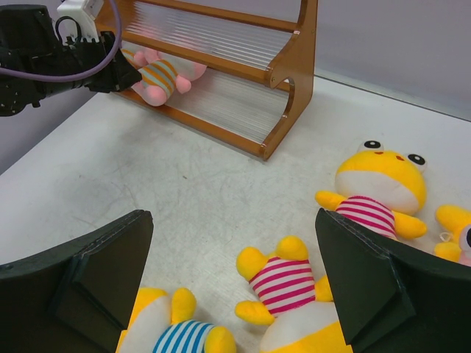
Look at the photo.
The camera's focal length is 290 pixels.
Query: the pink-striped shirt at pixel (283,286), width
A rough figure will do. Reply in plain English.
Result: The pink-striped shirt at pixel (283,286): about 76 mm.
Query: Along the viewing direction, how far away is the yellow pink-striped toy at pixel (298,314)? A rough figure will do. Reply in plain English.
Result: Estimated at 320 mm.
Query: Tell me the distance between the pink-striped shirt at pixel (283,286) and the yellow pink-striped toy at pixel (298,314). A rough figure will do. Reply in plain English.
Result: That's roughly 36 mm.
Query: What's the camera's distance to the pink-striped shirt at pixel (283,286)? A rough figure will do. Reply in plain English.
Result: It's roughly 348 mm from the lens.
